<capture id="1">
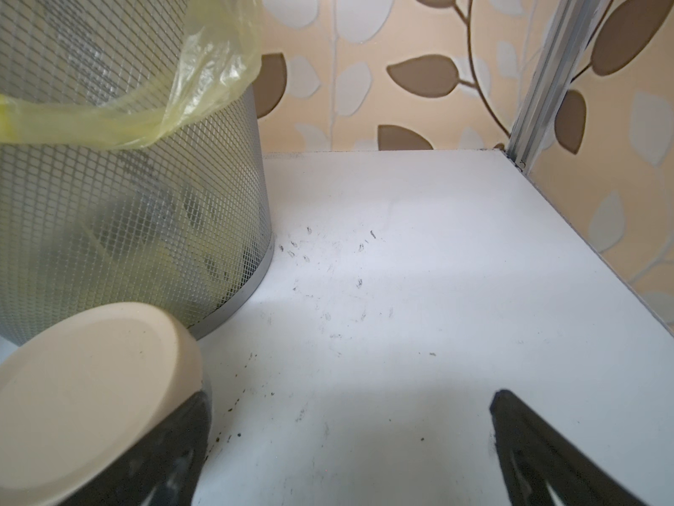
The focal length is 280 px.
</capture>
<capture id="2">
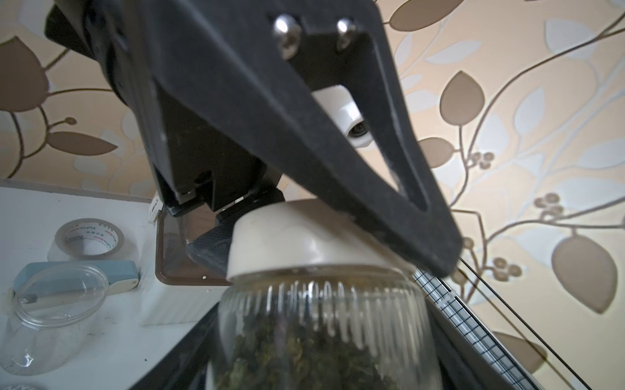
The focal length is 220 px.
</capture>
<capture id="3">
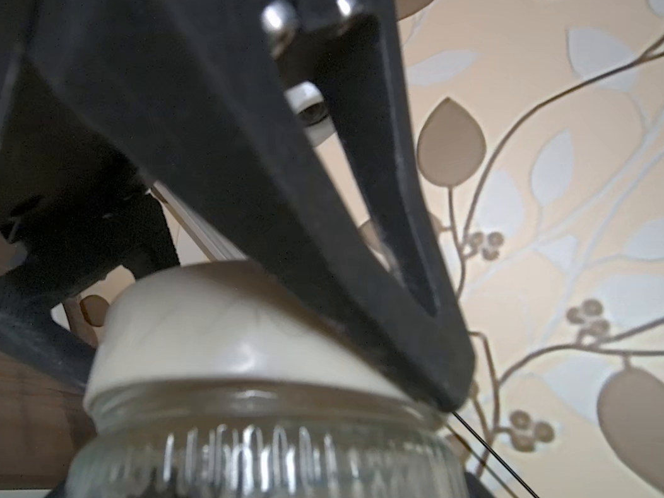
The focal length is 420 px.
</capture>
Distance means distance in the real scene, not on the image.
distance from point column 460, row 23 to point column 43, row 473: 0.663m
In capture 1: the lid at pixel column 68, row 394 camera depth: 0.122m
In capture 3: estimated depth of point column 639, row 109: 0.462m
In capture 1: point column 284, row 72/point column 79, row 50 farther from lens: point column 284, row 72
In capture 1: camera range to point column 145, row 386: 0.124m
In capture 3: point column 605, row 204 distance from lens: 0.447m
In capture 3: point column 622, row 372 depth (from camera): 0.403m
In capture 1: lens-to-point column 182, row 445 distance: 0.084m
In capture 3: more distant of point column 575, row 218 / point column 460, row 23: point column 460, row 23
